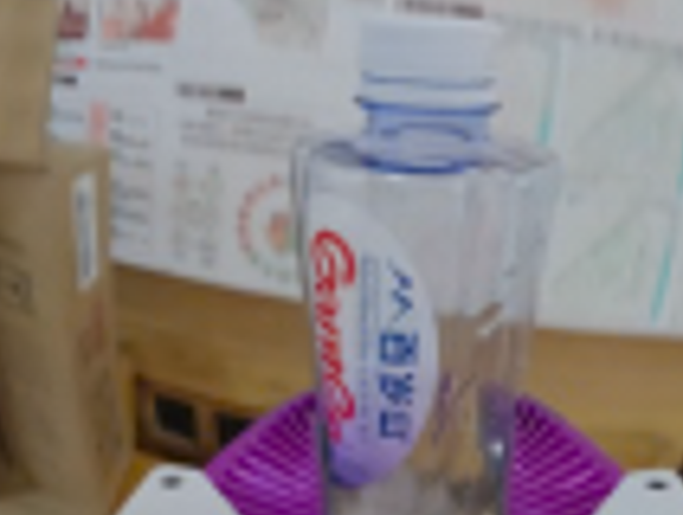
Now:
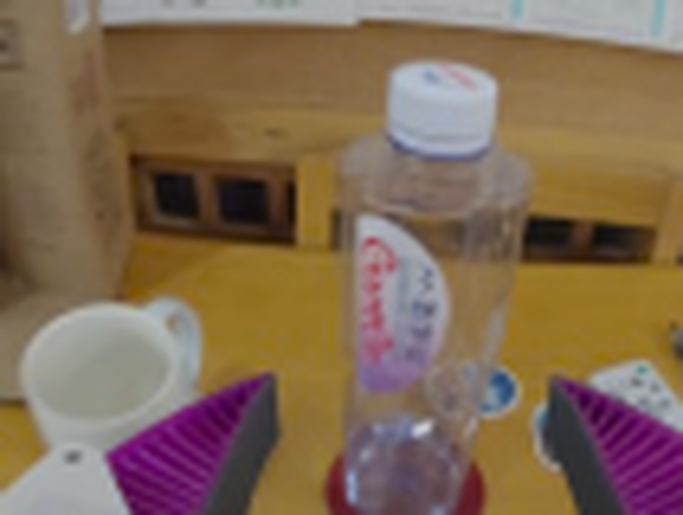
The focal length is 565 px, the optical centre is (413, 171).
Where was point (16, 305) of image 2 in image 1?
[16, 497]
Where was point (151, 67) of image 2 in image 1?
[160, 304]
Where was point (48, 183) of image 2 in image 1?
[54, 416]
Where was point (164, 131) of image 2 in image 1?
[169, 364]
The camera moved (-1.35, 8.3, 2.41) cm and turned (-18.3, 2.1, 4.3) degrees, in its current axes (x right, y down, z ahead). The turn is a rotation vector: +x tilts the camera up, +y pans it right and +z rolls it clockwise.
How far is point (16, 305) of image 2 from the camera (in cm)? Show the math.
Match in image 1: (16, 497)
Lens distortion: too large to triangulate
Estimated depth ≈ 35.6 cm
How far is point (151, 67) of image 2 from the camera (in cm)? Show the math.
Match in image 1: (160, 304)
Lens distortion: too large to triangulate
Estimated depth ≈ 48.1 cm
